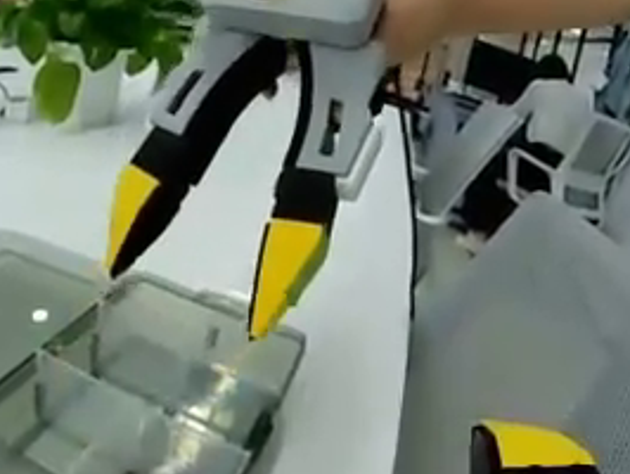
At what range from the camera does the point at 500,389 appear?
0.29m

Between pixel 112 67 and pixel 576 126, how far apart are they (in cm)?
226.2

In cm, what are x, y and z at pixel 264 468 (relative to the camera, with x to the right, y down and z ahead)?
(-2.2, 12.5, 25.0)

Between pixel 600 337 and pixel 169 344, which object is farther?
pixel 169 344

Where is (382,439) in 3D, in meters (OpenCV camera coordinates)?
(0.048, 0.126, 0.297)

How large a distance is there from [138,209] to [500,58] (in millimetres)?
3628

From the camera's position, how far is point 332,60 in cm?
20.4

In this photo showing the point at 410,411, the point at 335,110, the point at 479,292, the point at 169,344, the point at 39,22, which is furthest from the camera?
the point at 39,22

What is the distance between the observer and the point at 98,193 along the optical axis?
1.603 feet

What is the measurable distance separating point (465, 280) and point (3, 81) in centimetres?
89.5

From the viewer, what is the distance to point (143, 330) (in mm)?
305

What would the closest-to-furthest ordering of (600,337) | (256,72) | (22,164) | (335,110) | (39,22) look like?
(335,110), (256,72), (600,337), (22,164), (39,22)

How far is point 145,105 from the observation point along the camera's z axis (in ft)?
2.90

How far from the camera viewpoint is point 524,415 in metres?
0.27

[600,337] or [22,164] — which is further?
[22,164]

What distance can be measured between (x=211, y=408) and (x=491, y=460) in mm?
211

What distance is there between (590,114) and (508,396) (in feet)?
7.50

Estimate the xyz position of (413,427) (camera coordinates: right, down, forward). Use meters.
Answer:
(0.073, 0.130, 0.325)

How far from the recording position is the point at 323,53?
0.20 meters

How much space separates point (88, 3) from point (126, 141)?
0.679 ft

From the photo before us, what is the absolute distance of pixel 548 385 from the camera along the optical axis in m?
0.27

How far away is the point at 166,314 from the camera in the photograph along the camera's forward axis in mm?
300

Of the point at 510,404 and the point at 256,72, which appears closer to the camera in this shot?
the point at 256,72
